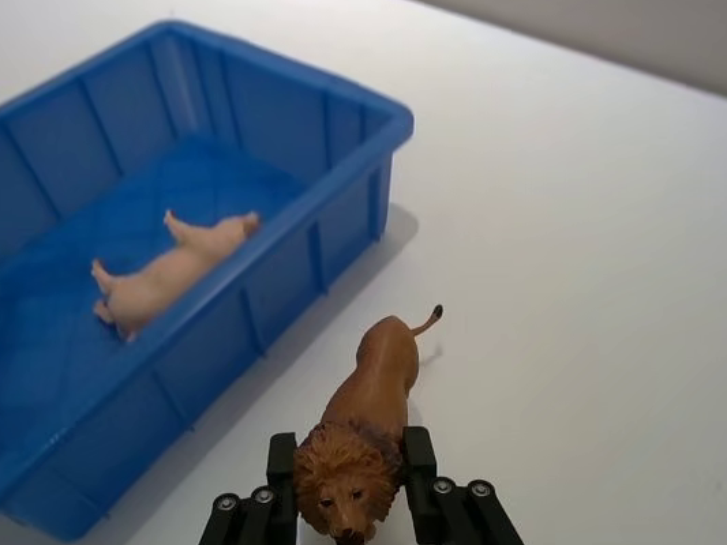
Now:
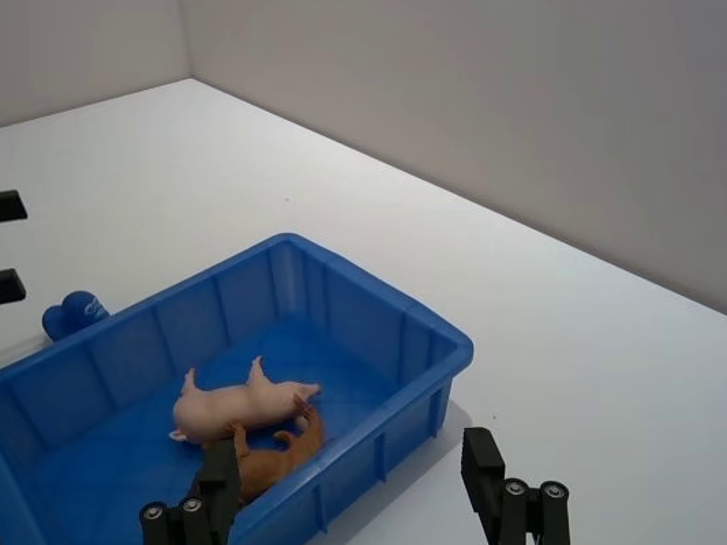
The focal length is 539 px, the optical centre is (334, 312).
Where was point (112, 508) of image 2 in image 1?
[5, 374]
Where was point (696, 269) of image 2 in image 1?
[647, 29]
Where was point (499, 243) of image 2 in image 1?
[428, 32]
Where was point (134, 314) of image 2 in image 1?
out of view
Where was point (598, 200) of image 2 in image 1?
out of view
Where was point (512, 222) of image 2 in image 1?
[439, 8]
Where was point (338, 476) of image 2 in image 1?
[269, 284]
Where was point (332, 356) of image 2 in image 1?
[248, 172]
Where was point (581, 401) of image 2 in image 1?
[535, 184]
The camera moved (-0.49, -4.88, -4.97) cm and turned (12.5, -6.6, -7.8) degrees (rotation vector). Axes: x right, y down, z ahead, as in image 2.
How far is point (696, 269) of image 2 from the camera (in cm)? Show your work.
Match in image 1: (647, 29)
Lens distortion: small
Without the rotation = (647, 29) rotated by (-12.5, 6.6, 7.8) degrees = (735, 197)
Shift in y = 197 - 269 = -72 px
Pixels from centre = 197 - 312 = -115 px
Depth = (focal length · move down - pixels from centre · move ahead) / shift = (539 · (-4.88) - (-115) · (-4.97)) / (-72) = (-2630.32 - 571.55) / (-72) = -3201.87 / (-72) = 44.5 cm
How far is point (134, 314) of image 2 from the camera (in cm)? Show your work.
Match in image 1: out of view, so can't triangulate
Depth by eye ≈ 34.1 cm
